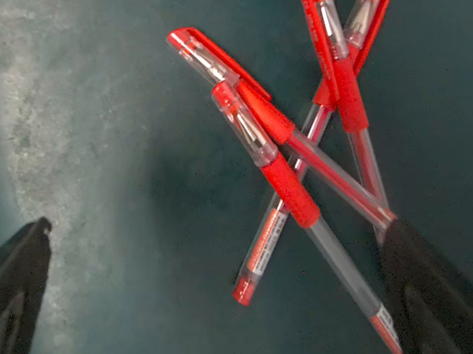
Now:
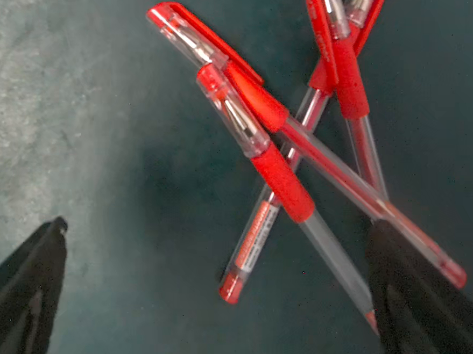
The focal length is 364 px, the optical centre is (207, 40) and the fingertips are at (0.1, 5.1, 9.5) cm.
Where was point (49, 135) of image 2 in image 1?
[79, 146]
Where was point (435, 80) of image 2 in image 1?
[430, 96]
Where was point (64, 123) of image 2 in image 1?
[93, 136]
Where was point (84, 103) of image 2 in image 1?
[111, 117]
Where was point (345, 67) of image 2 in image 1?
[346, 84]
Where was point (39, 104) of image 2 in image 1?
[71, 118]
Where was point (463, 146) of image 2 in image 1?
[460, 159]
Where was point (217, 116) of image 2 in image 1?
[229, 129]
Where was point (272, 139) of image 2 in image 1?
[279, 150]
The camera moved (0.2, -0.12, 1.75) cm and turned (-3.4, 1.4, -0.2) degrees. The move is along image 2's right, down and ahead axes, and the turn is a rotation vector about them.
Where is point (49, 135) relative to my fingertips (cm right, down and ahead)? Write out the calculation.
In image 1: (79, 146)
Lens distortion: small
With the camera's turn undone = (79, 146) rotated by (3.4, -1.4, 0.2) degrees = (71, 123)
Disparity in x = 71 - 49 = 22 px
Pixels from centre = 71 - 207 = -136 px
Depth = (focal length · move right - pixels from centre · move ahead) / disparity = (364 · 0.2 - (-136) · 1.75) / 22 = (72.8 - (-238)) / 22 = 310.8 / 22 = 14.1 cm
Right of the camera ≈ -6.2 cm
Down from the camera ≈ 3.5 cm
Offset = (right, down, depth) - fingertips = (-6.2, 3.5, 14.1) - (0.1, 5.1, 9.5) = (-6.3, -1.6, 4.6) cm
Between the fingers? no
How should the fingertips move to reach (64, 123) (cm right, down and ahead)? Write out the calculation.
In image 1: (93, 136)
Lens distortion: small
With the camera's turn undone = (93, 136) rotated by (3.4, -1.4, 0.2) degrees = (85, 113)
Disparity in x = 85 - 64 = 21 px
Pixels from centre = 85 - 207 = -122 px
Depth = (focal length · move right - pixels from centre · move ahead) / disparity = (364 · 0.2 - (-122) · 1.75) / 21 = (72.8 - (-213.5)) / 21 = 286.3 / 21 = 13.6 cm
Right of the camera = (x - centre x) · depth / focal length = (64 - 207) · 13.6 / 364 = -5.3 cm
Down from the camera = (y - centre y) · depth / focal length = (123 - 40) · 13.6 / 364 = 3.1 cm
Offset = (right, down, depth) - fingertips = (-5.3, 3.1, 13.6) - (0.1, 5.1, 9.5) = (-5.4, -2.0, 4.1) cm
Between the fingers? no
